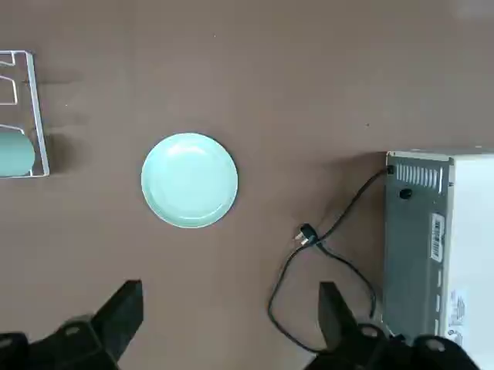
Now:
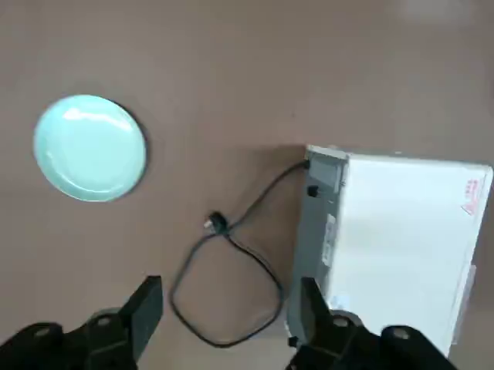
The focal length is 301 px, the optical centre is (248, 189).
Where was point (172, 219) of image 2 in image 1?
[265, 235]
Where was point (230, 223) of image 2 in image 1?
[321, 233]
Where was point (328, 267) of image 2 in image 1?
[440, 264]
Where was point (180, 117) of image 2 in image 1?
[264, 141]
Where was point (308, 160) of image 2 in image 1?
[392, 165]
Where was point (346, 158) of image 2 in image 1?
[449, 160]
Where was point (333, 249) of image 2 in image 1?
[444, 246]
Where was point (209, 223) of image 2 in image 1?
[301, 235]
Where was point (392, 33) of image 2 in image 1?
[455, 34]
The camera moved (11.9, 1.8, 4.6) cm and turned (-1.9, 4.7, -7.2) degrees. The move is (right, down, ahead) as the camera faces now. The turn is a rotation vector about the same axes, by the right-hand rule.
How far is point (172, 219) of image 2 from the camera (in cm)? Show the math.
Match in image 1: (265, 235)
Lens distortion: small
Corrected for the turn = (265, 235) rotated by (1.9, -4.7, 7.2) degrees = (235, 225)
Shift in x = 235 − 172 = 63 px
Pixels from centre = 235 − 248 = -13 px
Depth = (focal length × move right − pixels from centre × move ahead) / shift = (301 × 11.9 − (-13) × 4.6) / 63 = (3581.9 − (-59.8)) / 63 = 3641.7 / 63 = 57.8 cm
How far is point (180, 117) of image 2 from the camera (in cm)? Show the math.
Match in image 1: (264, 141)
Lens distortion: small
Corrected for the turn = (264, 141) rotated by (1.9, -4.7, 7.2) degrees = (246, 132)
Shift in x = 246 − 180 = 66 px
Pixels from centre = 246 − 248 = -2 px
Depth = (focal length × move right − pixels from centre × move ahead) / shift = (301 × 11.9 − (-2) × 4.6) / 66 = (3581.9 − (-9.2)) / 66 = 3591.1 / 66 = 54.4 cm
